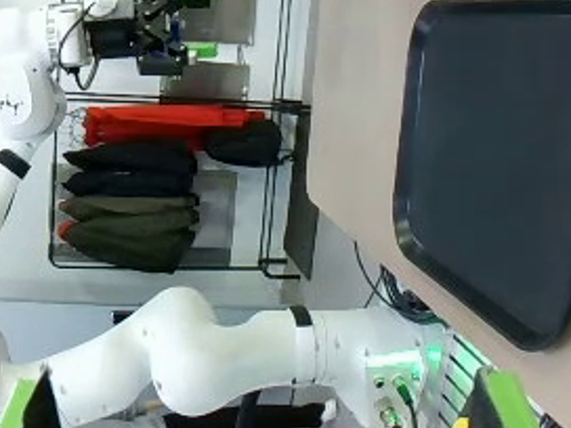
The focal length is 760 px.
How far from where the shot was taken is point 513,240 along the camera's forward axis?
23.56 inches

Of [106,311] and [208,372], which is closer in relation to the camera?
[208,372]

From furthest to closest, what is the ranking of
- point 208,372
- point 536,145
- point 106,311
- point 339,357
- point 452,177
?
1. point 106,311
2. point 339,357
3. point 208,372
4. point 452,177
5. point 536,145

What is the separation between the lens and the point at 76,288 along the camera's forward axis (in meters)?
4.348

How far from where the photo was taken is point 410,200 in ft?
2.629

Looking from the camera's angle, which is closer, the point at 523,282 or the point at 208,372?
the point at 523,282

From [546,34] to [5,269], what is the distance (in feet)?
13.721

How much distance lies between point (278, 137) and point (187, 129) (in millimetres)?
522

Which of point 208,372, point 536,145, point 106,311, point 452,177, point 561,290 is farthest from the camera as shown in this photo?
point 106,311

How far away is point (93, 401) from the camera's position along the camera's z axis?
972 mm

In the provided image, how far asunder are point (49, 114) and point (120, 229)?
3211mm

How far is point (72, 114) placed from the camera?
413.8 cm

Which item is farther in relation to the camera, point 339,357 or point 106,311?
point 106,311

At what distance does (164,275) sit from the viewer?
439.7 cm

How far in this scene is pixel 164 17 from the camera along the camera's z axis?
0.937 m

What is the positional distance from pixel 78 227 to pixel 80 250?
0.139 metres

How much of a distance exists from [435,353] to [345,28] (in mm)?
471

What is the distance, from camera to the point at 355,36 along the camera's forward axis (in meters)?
1.005

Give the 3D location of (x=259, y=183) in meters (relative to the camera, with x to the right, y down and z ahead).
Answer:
(-0.154, -0.179, 4.483)

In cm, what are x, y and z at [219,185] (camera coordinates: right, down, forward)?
(-38.8, -16.5, 445.2)

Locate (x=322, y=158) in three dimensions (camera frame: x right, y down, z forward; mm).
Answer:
(55, -83, 1133)

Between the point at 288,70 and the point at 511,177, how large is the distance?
12.802 ft

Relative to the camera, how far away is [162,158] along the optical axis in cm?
409.4
